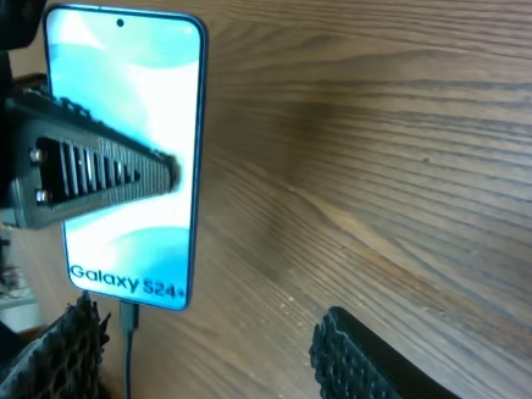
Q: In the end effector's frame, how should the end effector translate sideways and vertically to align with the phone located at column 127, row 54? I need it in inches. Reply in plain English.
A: The sideways and vertical offset from the gripper's axis to the phone located at column 127, row 54 is 1.7 inches to the left and 1.9 inches up.
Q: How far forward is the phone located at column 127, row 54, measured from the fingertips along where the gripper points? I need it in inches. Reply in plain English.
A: The gripper's remaining advance to be level with the phone located at column 127, row 54 is 4.4 inches.
